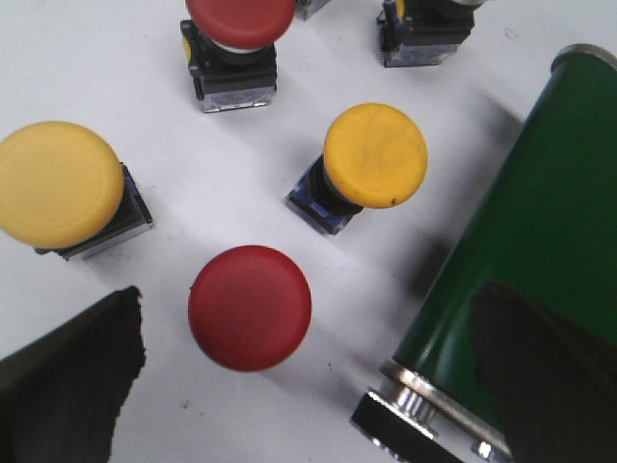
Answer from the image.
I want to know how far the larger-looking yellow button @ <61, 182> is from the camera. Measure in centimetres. 14.1 cm.
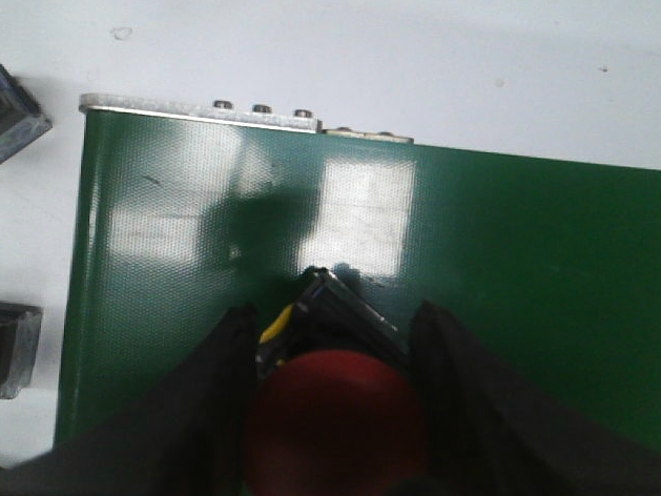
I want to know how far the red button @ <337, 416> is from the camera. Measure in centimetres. 10.7 cm.
